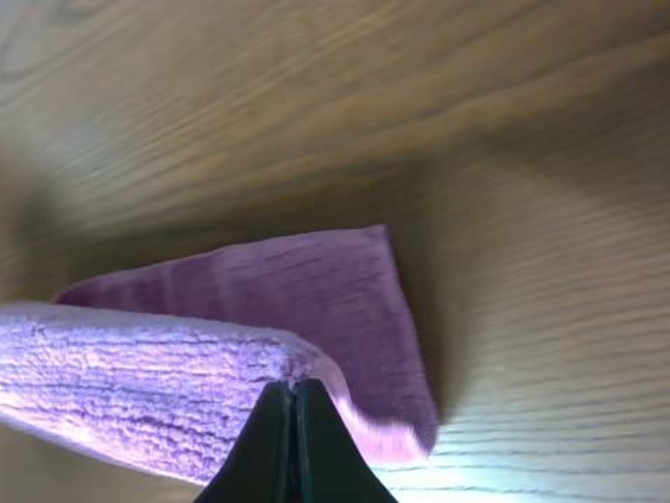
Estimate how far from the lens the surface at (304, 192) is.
Around 25.4 centimeters.
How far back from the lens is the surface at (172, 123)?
Around 30.1 centimeters.
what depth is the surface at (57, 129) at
Around 35.9 centimeters.
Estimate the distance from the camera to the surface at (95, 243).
Around 33.1 centimeters.
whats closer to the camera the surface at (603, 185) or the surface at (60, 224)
The surface at (603, 185).
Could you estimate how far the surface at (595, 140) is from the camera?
Around 19.7 centimeters.
